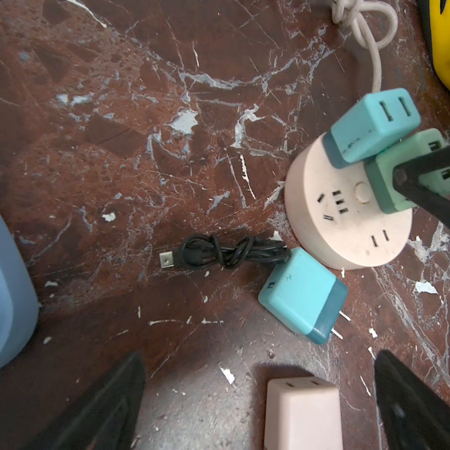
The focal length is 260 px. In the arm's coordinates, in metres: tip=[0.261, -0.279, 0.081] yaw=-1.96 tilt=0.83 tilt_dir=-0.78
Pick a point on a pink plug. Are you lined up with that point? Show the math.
Pink plug: at (302, 411)
Where the gripper would land if it went straight down: (214, 338)
Offset right in the picture ≈ 0.046 m
Offset up in the picture ≈ -0.035 m
Picture right, in the arm's axes = (cos(yaw), sin(yaw)) = (cos(-1.96), sin(-1.96)) = (-0.379, -0.925)
Picture up, in the arm's axes = (-sin(yaw), cos(yaw)) = (0.925, -0.379)
Move = offset right · picture right + offset up · picture up = 0.046 · (-0.379, -0.925) + (-0.035) · (0.925, -0.379) = (-0.050, -0.029) m
Target = tip + move = (0.261, -0.279) + (-0.050, -0.029) = (0.211, -0.308) m
Length of the move = √((-0.050)² + (-0.029)²) = 0.058 m
Lined up (within 0.02 m)? 0.058 ≥ 0.02, so no
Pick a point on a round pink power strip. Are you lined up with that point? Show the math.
Round pink power strip: at (350, 225)
Where the gripper would land if it went straight down: (214, 338)
Offset right in the picture ≈ 0.088 m
Offset up in the picture ≈ 0.068 m
Picture right, in the arm's axes = (cos(yaw), sin(yaw)) = (cos(-1.96), sin(-1.96)) = (-0.379, -0.925)
Picture up, in the arm's axes = (-sin(yaw), cos(yaw)) = (0.925, -0.379)
Move = offset right · picture right + offset up · picture up = 0.088 · (-0.379, -0.925) + 0.068 · (0.925, -0.379) = (0.030, -0.107) m
Target = tip + move = (0.261, -0.279) + (0.030, -0.107) = (0.291, -0.386) m
Length of the move = √(0.030² + (-0.107)²) = 0.111 m
Lined up (within 0.02 m)? 0.111 ≥ 0.02, so no
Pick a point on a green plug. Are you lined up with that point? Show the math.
Green plug: at (383, 175)
Where the gripper would land if it went straight down: (214, 338)
Offset right in the picture ≈ 0.103 m
Offset up in the picture ≈ 0.099 m
Picture right, in the arm's axes = (cos(yaw), sin(yaw)) = (cos(-1.96), sin(-1.96)) = (-0.379, -0.925)
Picture up, in the arm's axes = (-sin(yaw), cos(yaw)) = (0.925, -0.379)
Move = offset right · picture right + offset up · picture up = 0.103 · (-0.379, -0.925) + 0.099 · (0.925, -0.379) = (0.053, -0.133) m
Target = tip + move = (0.261, -0.279) + (0.053, -0.133) = (0.314, -0.412) m
Length of the move = √(0.053² + (-0.133)²) = 0.143 m
Lined up (within 0.02 m)? 0.143 ≥ 0.02, so no
